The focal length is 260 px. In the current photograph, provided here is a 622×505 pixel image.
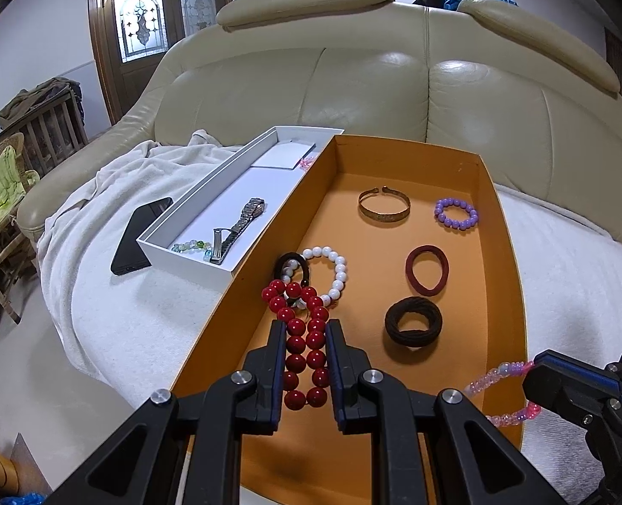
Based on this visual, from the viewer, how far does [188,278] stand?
0.245 m

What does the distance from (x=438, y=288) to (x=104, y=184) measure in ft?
2.155

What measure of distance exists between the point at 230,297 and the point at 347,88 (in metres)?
0.458

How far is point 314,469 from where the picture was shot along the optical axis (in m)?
0.128

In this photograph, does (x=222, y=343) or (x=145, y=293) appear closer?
(x=222, y=343)

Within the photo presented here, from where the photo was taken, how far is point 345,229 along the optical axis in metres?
0.278

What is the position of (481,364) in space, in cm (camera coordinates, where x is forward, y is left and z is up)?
(16.2, -13.5, -8.7)

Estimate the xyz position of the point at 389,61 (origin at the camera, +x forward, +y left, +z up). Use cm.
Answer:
(42.6, -16.7, 40.1)

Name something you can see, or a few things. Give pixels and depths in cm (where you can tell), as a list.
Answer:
- maroon hair tie [426, 270]
- dark brown hair tie [412, 324]
- black phone [129, 249]: 28.0 cm
- white bead bracelet [331, 275]
- metal watch [241, 228]: 28.7 cm
- purple bead bracelet [455, 214]

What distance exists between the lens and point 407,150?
1.003 ft

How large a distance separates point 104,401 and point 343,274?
2.466 feet

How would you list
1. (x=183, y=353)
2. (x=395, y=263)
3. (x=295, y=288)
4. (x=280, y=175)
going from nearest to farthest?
(x=295, y=288)
(x=183, y=353)
(x=395, y=263)
(x=280, y=175)

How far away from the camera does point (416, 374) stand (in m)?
0.166

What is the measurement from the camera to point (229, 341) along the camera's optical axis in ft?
0.567

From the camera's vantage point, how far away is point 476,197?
0.926 ft

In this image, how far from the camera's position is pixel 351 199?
31.6 cm

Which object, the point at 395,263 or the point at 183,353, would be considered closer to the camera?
the point at 183,353

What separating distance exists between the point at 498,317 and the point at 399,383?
0.153 m
